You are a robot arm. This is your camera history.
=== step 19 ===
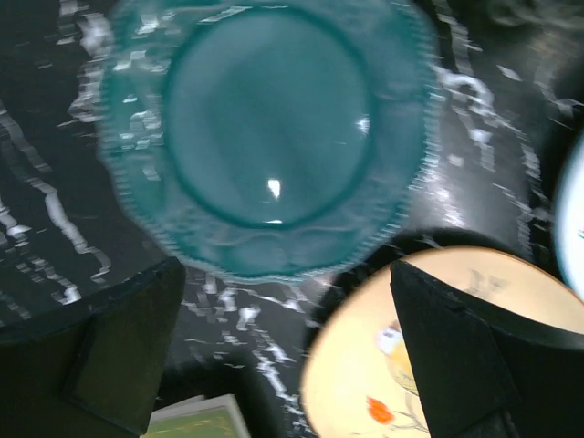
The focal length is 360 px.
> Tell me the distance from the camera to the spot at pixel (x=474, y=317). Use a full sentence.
The distance between the lens and the spot at pixel (x=474, y=317) is 3.4 inches.
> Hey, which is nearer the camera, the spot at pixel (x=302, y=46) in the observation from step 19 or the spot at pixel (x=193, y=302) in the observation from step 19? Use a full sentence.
Looking at the spot at pixel (x=302, y=46) in the observation from step 19 and the spot at pixel (x=193, y=302) in the observation from step 19, the camera sits closer to the spot at pixel (x=302, y=46) in the observation from step 19.
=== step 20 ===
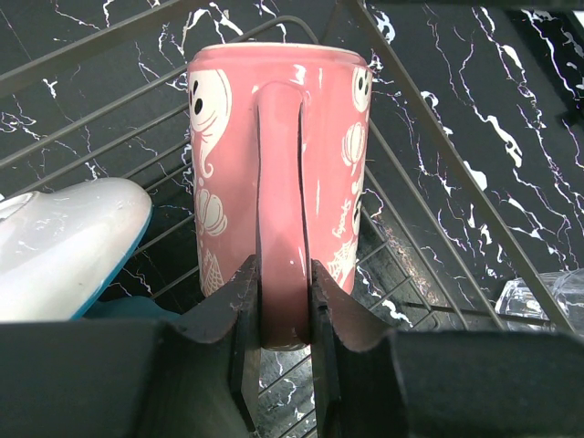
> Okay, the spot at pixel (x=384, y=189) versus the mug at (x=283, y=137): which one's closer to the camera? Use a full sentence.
Comparing the spot at pixel (x=384, y=189) and the mug at (x=283, y=137), the smaller distance from the camera belongs to the mug at (x=283, y=137).
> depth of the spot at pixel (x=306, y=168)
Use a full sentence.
The image puts the spot at pixel (x=306, y=168) at a depth of 5.6 inches.
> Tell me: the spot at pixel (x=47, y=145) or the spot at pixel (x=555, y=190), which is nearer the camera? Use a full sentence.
The spot at pixel (x=47, y=145) and the spot at pixel (x=555, y=190) differ in depth, and the closer of them is the spot at pixel (x=47, y=145).
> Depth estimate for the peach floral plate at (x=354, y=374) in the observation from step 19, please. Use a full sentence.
The peach floral plate at (x=354, y=374) in the observation from step 19 is at a depth of 10.2 inches.
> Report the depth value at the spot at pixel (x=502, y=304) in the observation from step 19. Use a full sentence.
In camera coordinates, the spot at pixel (x=502, y=304) in the observation from step 19 has a depth of 9.4 inches.
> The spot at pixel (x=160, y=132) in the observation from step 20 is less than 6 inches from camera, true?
no
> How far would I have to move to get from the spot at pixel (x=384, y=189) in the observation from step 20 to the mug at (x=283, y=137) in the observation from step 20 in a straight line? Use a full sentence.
The actual distance between the spot at pixel (x=384, y=189) in the observation from step 20 and the mug at (x=283, y=137) in the observation from step 20 is close to 7.0 inches.
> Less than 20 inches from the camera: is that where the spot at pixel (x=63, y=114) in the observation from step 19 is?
yes
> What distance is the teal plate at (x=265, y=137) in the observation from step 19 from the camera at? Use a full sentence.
The estimated depth of the teal plate at (x=265, y=137) in the observation from step 19 from the camera is 9.0 inches.
